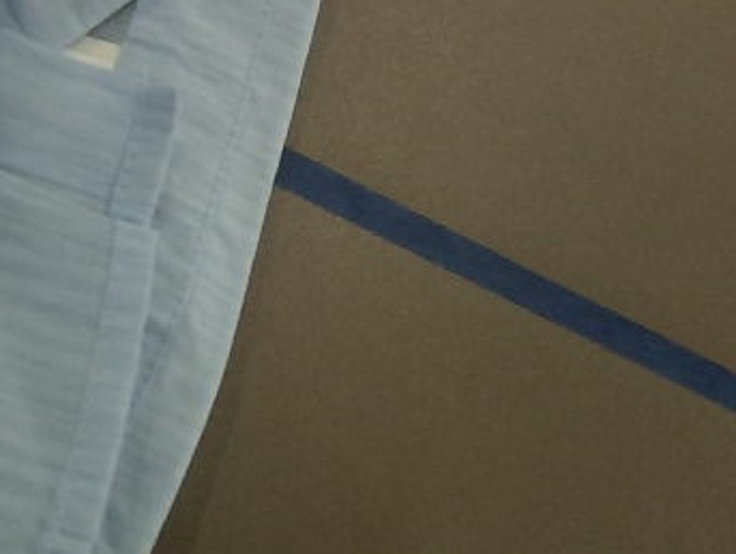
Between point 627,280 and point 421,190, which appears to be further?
point 627,280

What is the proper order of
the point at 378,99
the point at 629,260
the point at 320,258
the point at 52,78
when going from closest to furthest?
the point at 52,78 < the point at 320,258 < the point at 378,99 < the point at 629,260

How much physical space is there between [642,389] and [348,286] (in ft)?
0.261

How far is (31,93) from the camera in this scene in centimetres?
19.4

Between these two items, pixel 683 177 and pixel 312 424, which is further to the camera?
pixel 683 177

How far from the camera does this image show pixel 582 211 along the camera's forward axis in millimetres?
256

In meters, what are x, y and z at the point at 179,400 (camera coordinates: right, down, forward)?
(-0.036, 0.024, 0.189)

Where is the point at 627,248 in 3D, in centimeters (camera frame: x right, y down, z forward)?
(6.5, -0.7, 25.9)

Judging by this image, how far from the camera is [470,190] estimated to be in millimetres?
242

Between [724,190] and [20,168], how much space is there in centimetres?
18.8

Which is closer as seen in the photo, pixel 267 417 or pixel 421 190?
pixel 267 417

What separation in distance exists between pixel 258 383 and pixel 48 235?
0.170 ft

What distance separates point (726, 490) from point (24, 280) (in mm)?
172

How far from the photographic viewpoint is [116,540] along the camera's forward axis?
0.576 ft

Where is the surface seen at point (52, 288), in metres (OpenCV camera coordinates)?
(-0.060, 0.002, 0.184)

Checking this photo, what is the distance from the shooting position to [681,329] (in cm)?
25.9

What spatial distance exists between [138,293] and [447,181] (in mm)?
84

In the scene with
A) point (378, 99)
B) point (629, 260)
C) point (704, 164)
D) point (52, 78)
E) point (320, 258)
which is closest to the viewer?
point (52, 78)

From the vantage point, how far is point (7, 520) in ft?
0.550

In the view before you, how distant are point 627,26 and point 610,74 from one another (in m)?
0.018

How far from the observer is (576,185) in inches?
10.15

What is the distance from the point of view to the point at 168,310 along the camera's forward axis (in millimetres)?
193

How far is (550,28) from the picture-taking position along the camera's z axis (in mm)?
270
